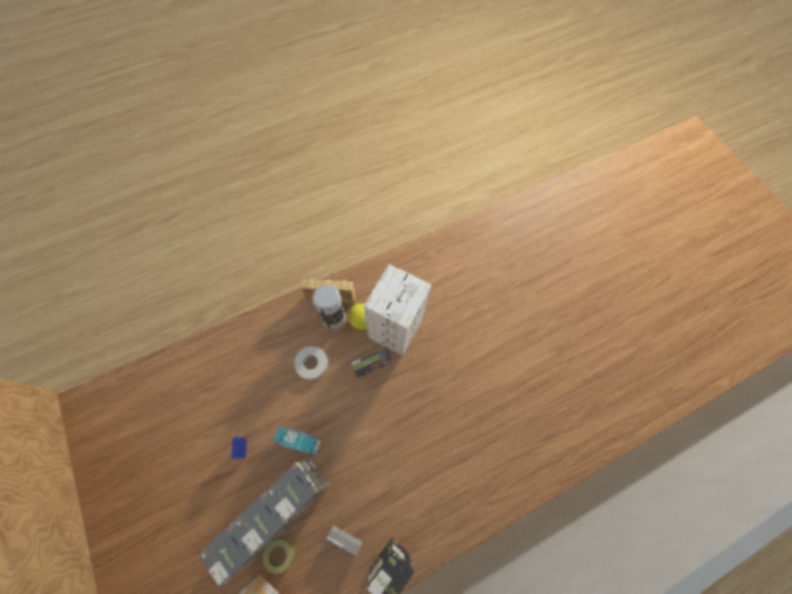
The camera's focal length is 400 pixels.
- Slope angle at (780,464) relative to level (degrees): 90°
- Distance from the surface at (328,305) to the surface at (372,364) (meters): 0.157 m
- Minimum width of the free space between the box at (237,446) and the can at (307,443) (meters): 0.064 m
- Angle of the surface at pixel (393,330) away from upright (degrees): 1°
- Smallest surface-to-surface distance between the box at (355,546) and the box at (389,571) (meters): 0.033 m
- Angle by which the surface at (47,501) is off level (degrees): 90°
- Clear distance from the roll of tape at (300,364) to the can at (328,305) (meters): 0.052 m
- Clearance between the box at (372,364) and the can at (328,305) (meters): 0.093 m
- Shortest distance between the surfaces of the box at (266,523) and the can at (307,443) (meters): 0.012 m
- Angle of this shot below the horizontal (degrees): 68°
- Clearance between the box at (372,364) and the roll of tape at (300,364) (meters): 0.053 m
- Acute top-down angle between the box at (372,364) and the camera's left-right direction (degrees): 25°
